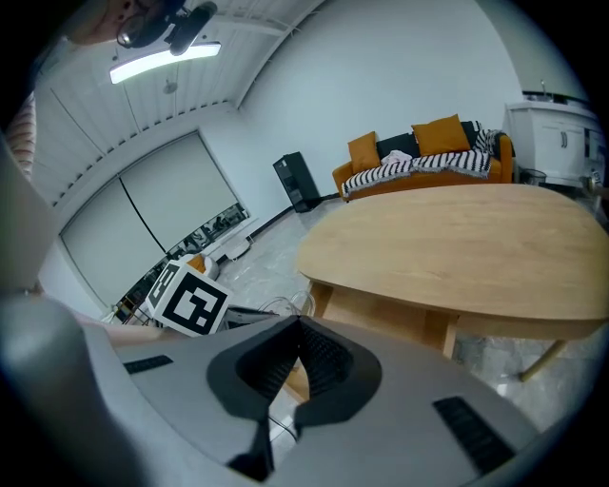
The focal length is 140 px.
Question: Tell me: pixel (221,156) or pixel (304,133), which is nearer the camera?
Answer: pixel (304,133)

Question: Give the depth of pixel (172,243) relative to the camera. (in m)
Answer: 2.1

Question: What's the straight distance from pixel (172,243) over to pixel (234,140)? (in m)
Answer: 2.3

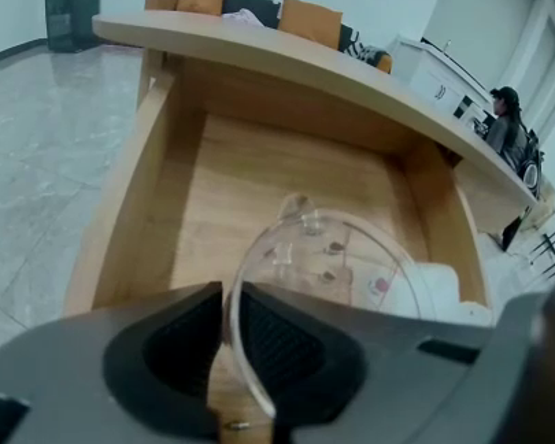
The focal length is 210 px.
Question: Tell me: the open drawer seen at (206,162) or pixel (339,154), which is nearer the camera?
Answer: open drawer seen at (206,162)

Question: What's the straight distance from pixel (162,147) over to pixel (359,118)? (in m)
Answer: 0.2

